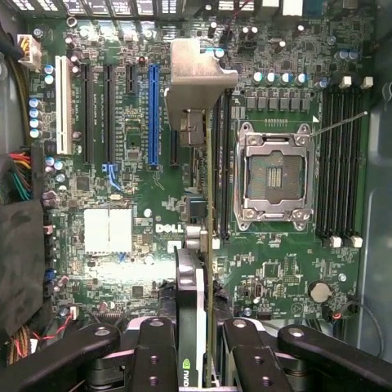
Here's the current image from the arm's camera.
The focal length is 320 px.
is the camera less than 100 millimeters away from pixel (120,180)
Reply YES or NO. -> NO
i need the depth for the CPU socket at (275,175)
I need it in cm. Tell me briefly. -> From the lens, the CPU socket at (275,175) is about 31.2 centimeters away.
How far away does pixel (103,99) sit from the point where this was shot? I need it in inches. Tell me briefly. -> From where the picture was taken, pixel (103,99) is about 11.6 inches away.
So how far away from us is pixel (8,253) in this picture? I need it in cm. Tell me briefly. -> From the lens, pixel (8,253) is about 21.5 centimeters away.
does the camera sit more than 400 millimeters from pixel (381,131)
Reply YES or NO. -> NO
